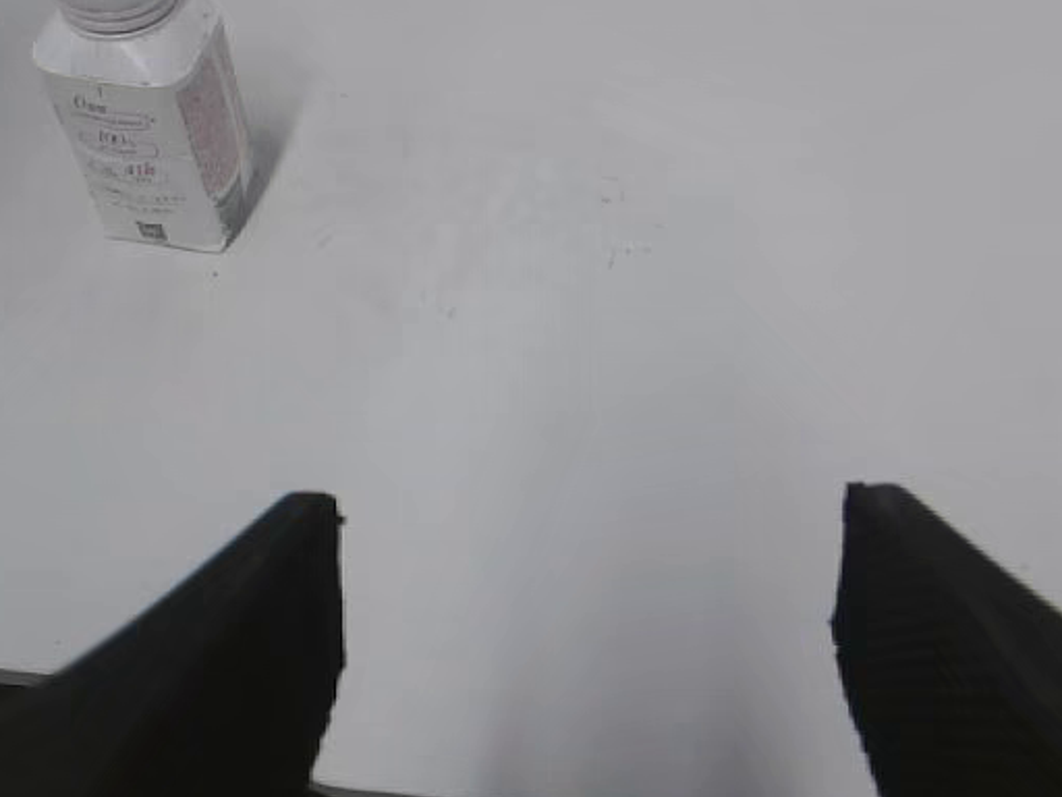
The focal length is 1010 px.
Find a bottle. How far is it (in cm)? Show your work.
Position in the image: (148, 133)
Opposite edges: (61, 125), (230, 58)
Size in the image = √((230 - 61)² + (125 - 58)²) = 182 px
Real size ≈ 6.7 cm
Distance = focal length · real size / size in the image = 1010 · 6.7 / 182 = 37.2 cm
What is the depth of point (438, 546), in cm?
37.4
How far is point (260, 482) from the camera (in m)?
0.38
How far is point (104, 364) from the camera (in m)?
0.41
